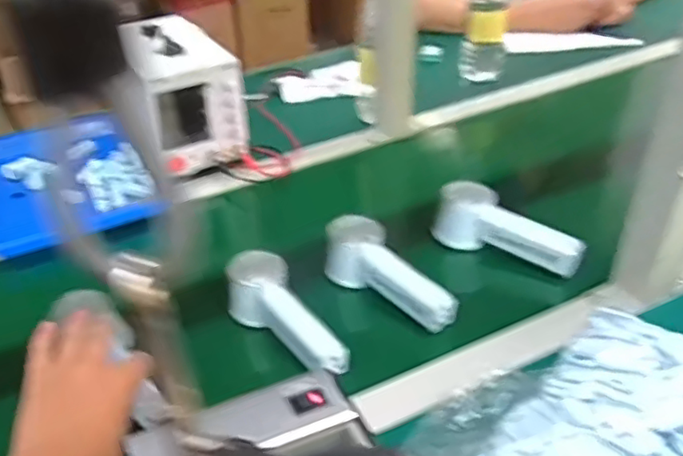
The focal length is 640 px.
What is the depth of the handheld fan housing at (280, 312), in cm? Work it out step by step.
Opposite edges: (247, 250), (336, 374)
Physical size ≈ 14.2 cm
Apparent size = √((336 − 247)² + (374 − 250)²) = 153 px
Depth = focal length × physical size / apparent size = 640 × 14.2 / 153 = 59.4 cm
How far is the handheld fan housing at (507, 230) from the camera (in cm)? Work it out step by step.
Opposite edges: (437, 209), (586, 247)
Physical size ≈ 16.6 cm
Apparent size = √((586 − 437)² + (247 − 209)²) = 154 px
Depth = focal length × physical size / apparent size = 640 × 16.6 / 154 = 69.0 cm
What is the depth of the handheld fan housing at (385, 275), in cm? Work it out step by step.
Opposite edges: (326, 237), (458, 304)
Physical size ≈ 14.7 cm
Apparent size = √((458 − 326)² + (304 − 237)²) = 148 px
Depth = focal length × physical size / apparent size = 640 × 14.7 / 148 = 63.6 cm
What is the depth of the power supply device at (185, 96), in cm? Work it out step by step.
Opposite edges: (167, 14), (222, 162)
Physical size ≈ 23.2 cm
Apparent size = √((222 − 167)² + (162 − 14)²) = 158 px
Depth = focal length × physical size / apparent size = 640 × 23.2 / 158 = 94.0 cm
